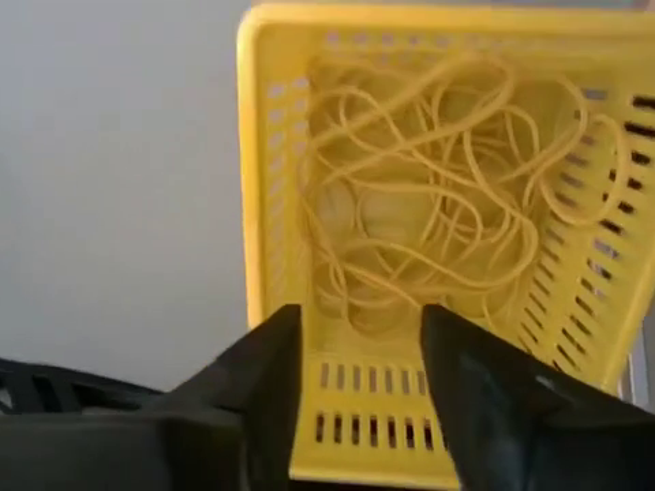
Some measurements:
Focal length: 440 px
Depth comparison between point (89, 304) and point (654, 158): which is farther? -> Point (89, 304)
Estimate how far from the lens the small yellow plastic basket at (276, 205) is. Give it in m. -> 0.131 meters
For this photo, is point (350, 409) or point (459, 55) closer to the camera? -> Point (459, 55)
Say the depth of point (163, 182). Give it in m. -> 0.177 meters
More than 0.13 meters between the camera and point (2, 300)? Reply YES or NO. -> YES
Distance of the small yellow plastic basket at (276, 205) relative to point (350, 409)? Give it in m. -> 0.095 meters
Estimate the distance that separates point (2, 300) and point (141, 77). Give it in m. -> 0.129 meters
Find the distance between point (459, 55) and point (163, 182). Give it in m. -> 0.119 meters
